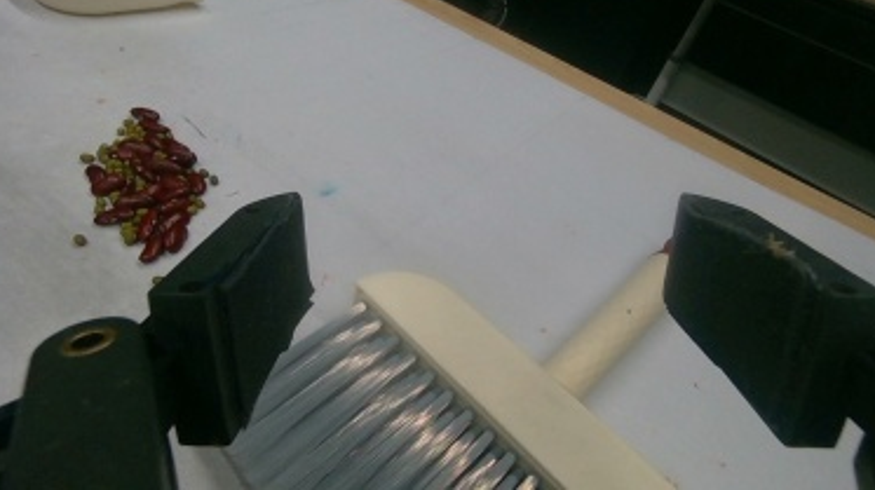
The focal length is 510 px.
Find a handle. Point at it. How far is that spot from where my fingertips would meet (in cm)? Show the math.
Where the fingertips would meet: at (487, 238), depth ~ 11.2 cm
Handle: at (592, 352), depth ~ 23.1 cm
Ahead = object depth - fingertip depth = 23.1 - 11.2 = 11.9 cm
Right of the fingertips ~ 5.7 cm
Down from the fingertips ~ 5.9 cm
Distance = sqrt(ahead**2 + right**2 + down**2) = sqrt(11.9**2 + 5.7**2 + 5.9**2) = 14.5 cm
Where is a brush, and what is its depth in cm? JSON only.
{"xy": [409, 402], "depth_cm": 18.9}
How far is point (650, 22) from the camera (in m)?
1.66
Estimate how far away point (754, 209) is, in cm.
37.4
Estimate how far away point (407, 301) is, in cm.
21.5
